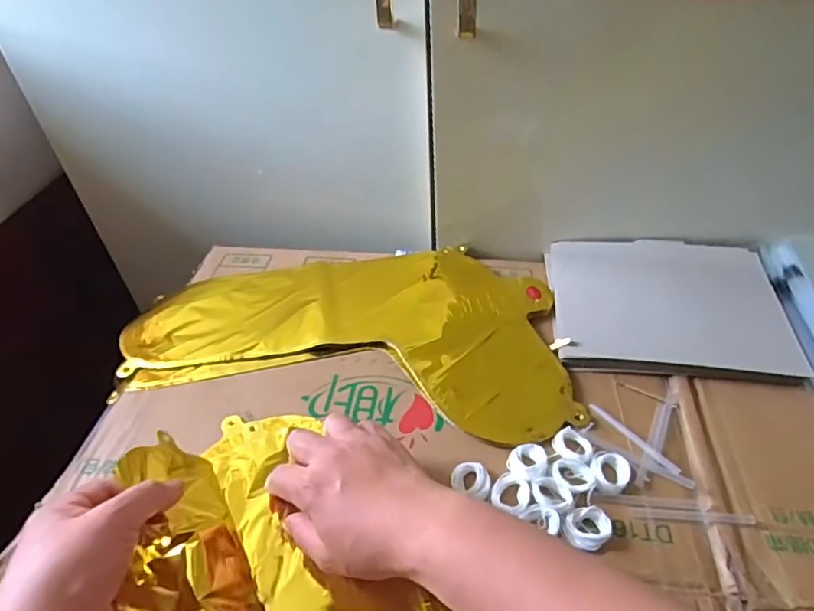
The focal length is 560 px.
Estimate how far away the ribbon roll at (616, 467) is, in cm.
39.9
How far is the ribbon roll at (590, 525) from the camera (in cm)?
36.9
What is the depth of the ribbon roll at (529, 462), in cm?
40.6
